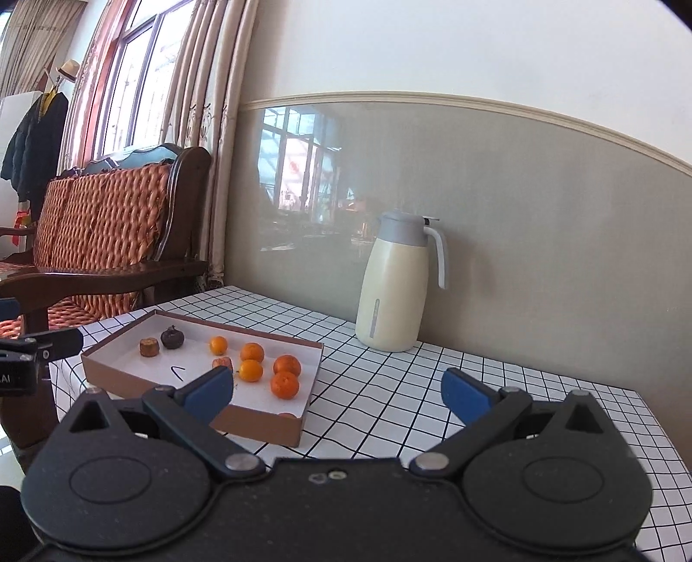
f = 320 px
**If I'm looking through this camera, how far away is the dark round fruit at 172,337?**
About 509 millimeters.

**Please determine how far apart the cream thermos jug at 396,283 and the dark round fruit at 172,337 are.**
About 425 millimeters.

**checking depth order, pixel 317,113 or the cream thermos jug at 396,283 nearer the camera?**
The cream thermos jug at 396,283.

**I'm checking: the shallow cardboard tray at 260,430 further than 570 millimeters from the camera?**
No.

